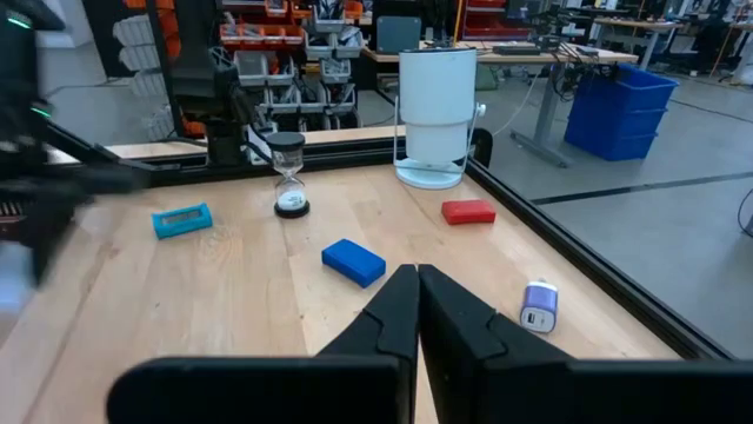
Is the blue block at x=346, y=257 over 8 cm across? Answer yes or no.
no
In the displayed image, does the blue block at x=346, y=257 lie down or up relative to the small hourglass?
down
